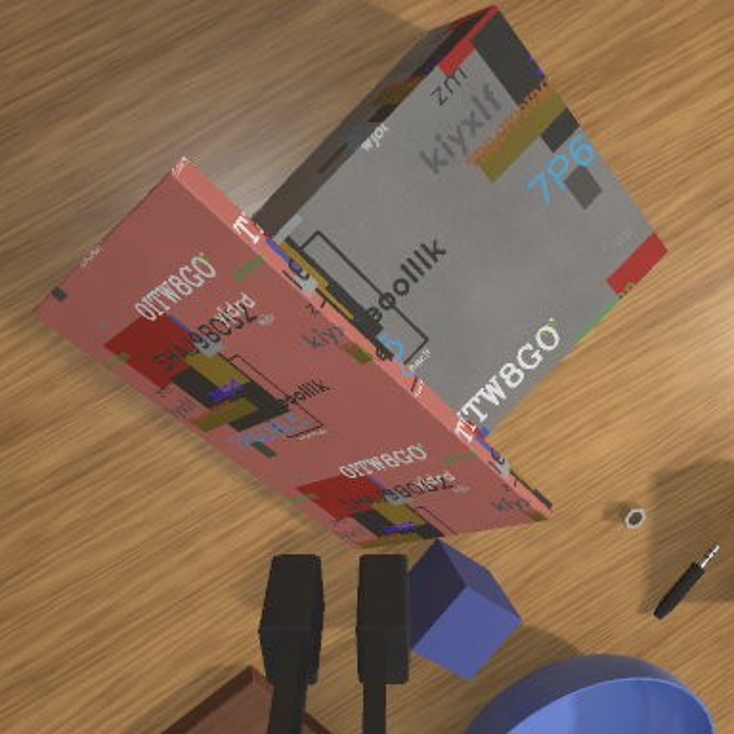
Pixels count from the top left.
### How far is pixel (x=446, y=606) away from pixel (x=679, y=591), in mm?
137

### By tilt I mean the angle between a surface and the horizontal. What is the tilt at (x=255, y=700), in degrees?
1

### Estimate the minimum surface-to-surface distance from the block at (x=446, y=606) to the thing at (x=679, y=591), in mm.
96

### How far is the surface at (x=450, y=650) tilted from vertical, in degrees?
90

